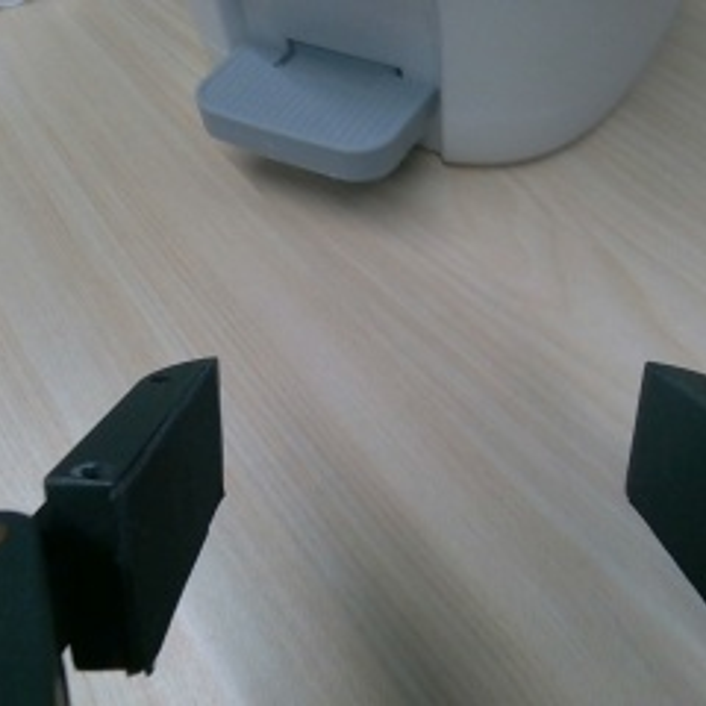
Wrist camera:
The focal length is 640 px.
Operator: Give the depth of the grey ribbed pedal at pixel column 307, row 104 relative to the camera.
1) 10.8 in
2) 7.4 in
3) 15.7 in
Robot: 2
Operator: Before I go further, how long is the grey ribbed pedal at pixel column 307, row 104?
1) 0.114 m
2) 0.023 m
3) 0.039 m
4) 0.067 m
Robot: 4
